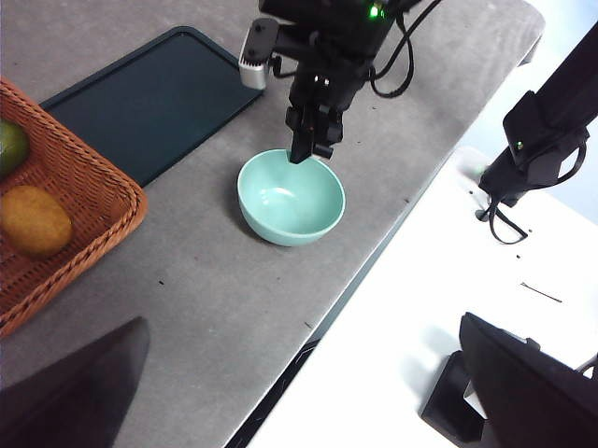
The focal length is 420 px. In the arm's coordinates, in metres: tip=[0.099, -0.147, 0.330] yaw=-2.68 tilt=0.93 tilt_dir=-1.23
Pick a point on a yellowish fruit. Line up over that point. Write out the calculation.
Yellowish fruit: pixel (33, 218)
Spot straight below the gripper: (252, 440)
Error right in the image ≈ -0.213 m
Error up in the image ≈ 0.170 m
Image right, in the arm's axes = (cos(yaw), sin(yaw)) = (cos(-2.68), sin(-2.68)) = (-0.895, -0.445)
Image up, in the arm's axes = (-sin(yaw), cos(yaw)) = (0.445, -0.895)
Move = error right × image right + error up × image up = -0.213 × (-0.895, -0.445) + 0.170 × (0.445, -0.895) = (0.266, -0.057) m
New position = tip + move = (0.099, -0.147) + (0.266, -0.057) = (0.365, -0.204) m
Length of the move = √(0.266² + (-0.057)²) = 0.272 m
Already lined up (within 0.02 m)? 0.272 ≥ 0.02, so no
